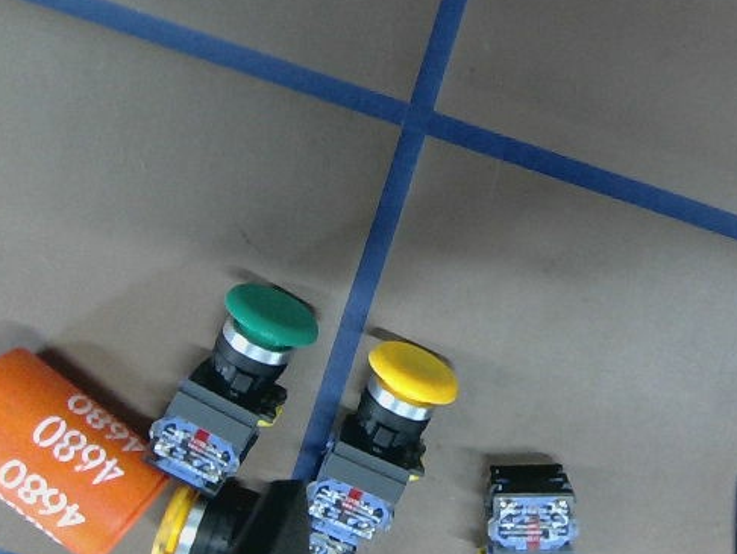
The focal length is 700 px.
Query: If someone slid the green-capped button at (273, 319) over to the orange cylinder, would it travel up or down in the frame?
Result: Down
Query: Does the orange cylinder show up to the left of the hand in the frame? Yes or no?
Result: Yes
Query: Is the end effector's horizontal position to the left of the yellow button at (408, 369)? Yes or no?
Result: No
